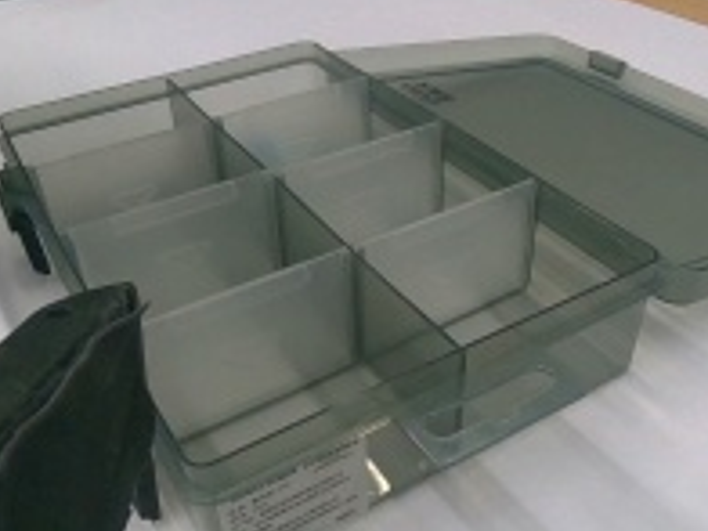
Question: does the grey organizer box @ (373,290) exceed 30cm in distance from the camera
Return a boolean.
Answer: False

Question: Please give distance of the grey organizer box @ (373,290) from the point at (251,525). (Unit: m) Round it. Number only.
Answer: 0.07

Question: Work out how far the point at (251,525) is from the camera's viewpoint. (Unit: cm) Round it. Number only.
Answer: 17

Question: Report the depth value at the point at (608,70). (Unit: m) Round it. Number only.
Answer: 0.38

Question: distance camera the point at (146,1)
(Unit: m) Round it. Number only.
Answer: 0.52

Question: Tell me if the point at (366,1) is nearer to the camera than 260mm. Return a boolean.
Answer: False

